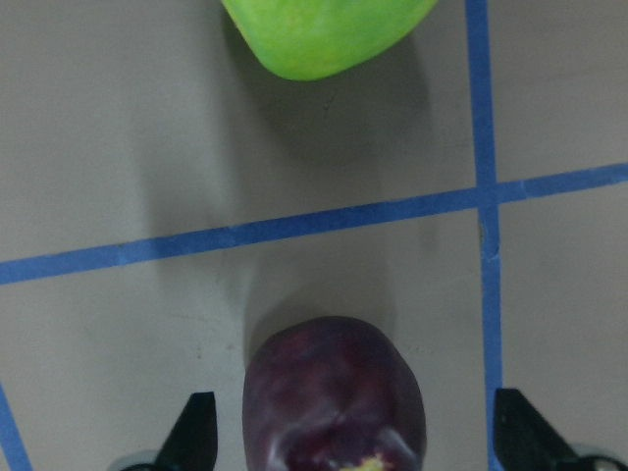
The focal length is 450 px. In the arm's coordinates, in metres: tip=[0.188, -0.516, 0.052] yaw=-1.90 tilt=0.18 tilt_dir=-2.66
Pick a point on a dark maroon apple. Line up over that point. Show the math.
Dark maroon apple: at (332, 404)
Where the gripper would land: (352, 400)
Gap right in the image ~ -0.006 m
Gap up in the image ~ 0.000 m
Image right, in the arm's axes = (cos(yaw), sin(yaw)) = (cos(-1.90), sin(-1.90)) = (-0.323, -0.946)
Image up, in the arm's axes = (-sin(yaw), cos(yaw)) = (0.946, -0.323)
Move = gap right * image right + gap up * image up = -0.006 * (-0.323, -0.946) + 0.000 * (0.946, -0.323) = (0.002, 0.006) m
New position = tip + move = (0.188, -0.516) + (0.002, 0.006) = (0.190, -0.510) m
Distance to move = sqrt(0.002**2 + 0.006**2) = 0.006 m
Already lined up (within 0.02 m)? 0.006 < 0.02, so yes
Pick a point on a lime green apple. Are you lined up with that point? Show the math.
Lime green apple: at (304, 39)
Where the gripper would land: (352, 400)
Gap right in the image ~ -0.013 m
Gap up in the image ~ 0.118 m
Image right, in the arm's axes = (cos(yaw), sin(yaw)) = (cos(-1.90), sin(-1.90)) = (-0.323, -0.946)
Image up, in the arm's axes = (-sin(yaw), cos(yaw)) = (0.946, -0.323)
Move = gap right * image right + gap up * image up = -0.013 * (-0.323, -0.946) + 0.118 * (0.946, -0.323) = (0.116, -0.026) m
New position = tip + move = (0.188, -0.516) + (0.116, -0.026) = (0.304, -0.542) m
Distance to move = sqrt(0.116**2 + (-0.026)**2) = 0.119 m
Lined up (within 0.02 m)? 0.119 >= 0.02, so no
